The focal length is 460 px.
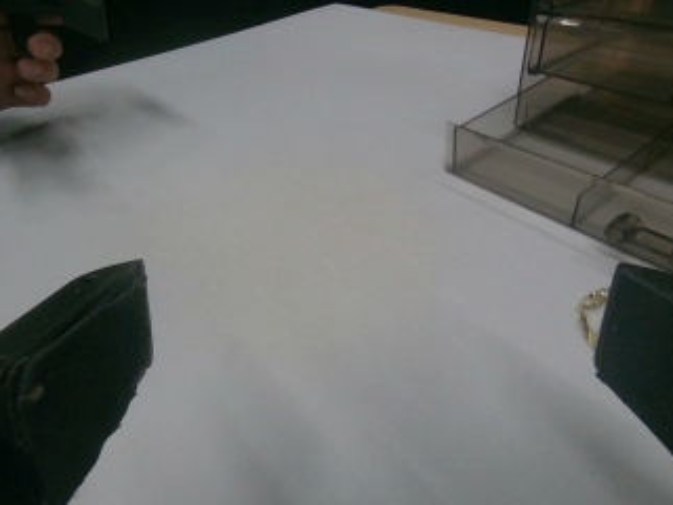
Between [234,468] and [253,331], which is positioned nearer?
[234,468]

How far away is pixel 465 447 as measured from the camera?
143 mm

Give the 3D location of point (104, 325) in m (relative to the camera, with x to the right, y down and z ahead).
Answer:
(-0.036, 0.011, 0.070)

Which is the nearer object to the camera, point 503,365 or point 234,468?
point 234,468

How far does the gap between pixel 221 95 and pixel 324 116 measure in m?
0.115

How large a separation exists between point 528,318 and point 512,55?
12.54 inches

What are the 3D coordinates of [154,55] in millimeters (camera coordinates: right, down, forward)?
(-232, -250, 572)

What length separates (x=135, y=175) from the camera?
300 millimetres

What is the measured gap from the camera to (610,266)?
0.199 metres

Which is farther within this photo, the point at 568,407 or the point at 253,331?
the point at 253,331

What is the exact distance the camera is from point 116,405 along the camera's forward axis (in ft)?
0.240

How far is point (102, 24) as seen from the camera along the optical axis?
30.8 centimetres

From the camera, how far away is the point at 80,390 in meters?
0.065

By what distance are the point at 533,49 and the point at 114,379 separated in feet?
0.921

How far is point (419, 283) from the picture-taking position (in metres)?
0.201

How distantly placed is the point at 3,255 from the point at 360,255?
0.195 meters

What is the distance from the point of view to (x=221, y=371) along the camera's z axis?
0.173 meters
